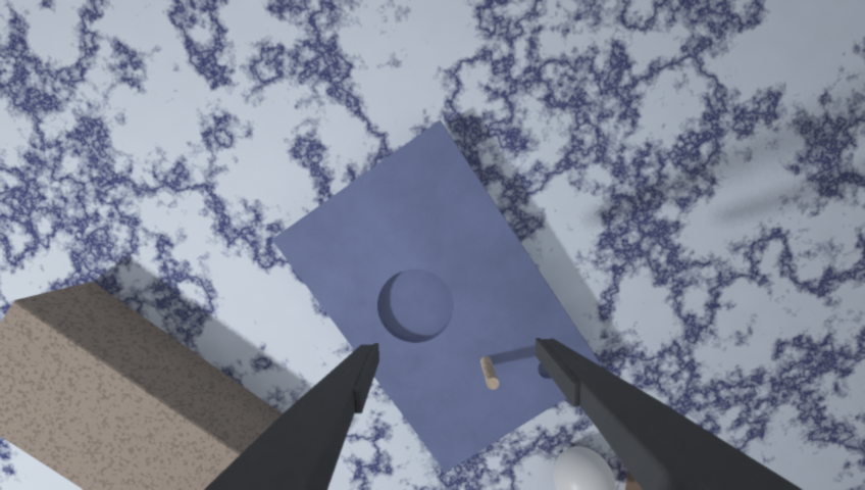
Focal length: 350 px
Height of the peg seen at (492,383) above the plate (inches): 1 inch
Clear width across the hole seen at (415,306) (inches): 2 inches
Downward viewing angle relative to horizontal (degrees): 83 degrees
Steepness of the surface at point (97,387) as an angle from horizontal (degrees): 0 degrees
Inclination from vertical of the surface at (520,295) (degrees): 90 degrees
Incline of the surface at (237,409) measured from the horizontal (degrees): 90 degrees
